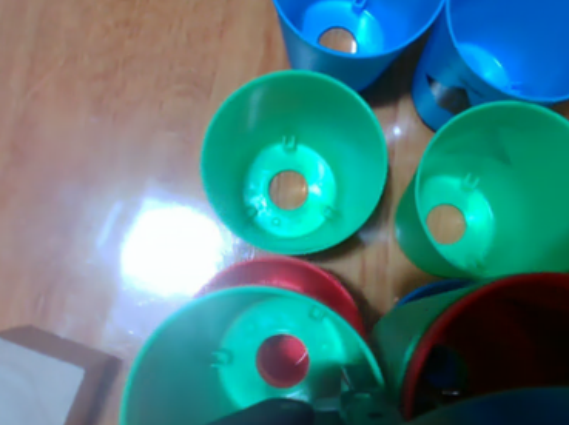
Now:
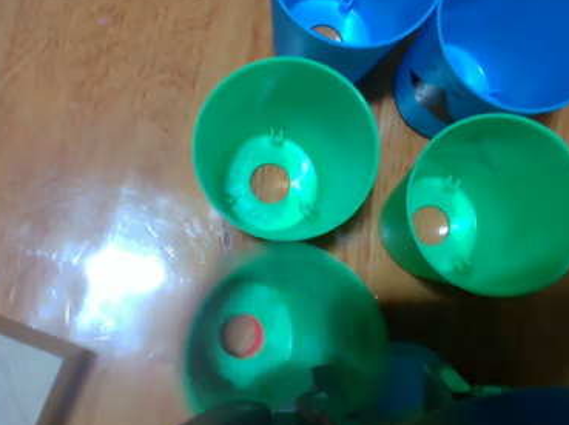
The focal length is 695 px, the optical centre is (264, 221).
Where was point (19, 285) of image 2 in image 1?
[47, 296]
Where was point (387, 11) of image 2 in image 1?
[399, 11]
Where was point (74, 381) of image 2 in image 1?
[100, 388]
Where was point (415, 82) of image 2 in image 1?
[430, 82]
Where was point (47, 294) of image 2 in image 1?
[73, 303]
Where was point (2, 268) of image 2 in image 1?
[30, 280]
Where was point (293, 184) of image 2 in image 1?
[311, 188]
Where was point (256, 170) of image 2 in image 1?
[274, 177]
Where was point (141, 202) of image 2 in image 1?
[162, 211]
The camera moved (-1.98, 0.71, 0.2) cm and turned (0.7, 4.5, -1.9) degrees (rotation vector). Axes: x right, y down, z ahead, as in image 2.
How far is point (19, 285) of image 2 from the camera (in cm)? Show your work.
Same point in image 1: (47, 296)
Lens distortion: small
Corrected for the turn = (47, 296) rotated by (-0.7, -4.5, 1.9) degrees = (-17, 298)
Parallax in x = -17 - 19 = -36 px
Pixels from centre = -17 - 264 = -281 px
Depth = (focal length × move right - pixels from centre × move ahead) / parallax = (695 × (-1.98) - (-281) × 0.2) / (-36) = (-1376.1 - (-56.2)) / (-36) = -1319.9 / (-36) = 36.7 cm
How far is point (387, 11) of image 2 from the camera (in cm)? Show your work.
Same point in image 1: (399, 11)
Lens distortion: small
Corrected for the turn = (399, 11) rotated by (-0.7, -4.5, 1.9) degrees = (349, 26)
Parallax in x = 349 - 387 = -38 px
Pixels from centre = 349 - 264 = 85 px
Depth = (focal length × move right - pixels from centre × move ahead) / parallax = (695 × (-1.98) - 85 × 0.2) / (-38) = (-1376.1 - 17) / (-38) = -1393.1 / (-38) = 36.7 cm
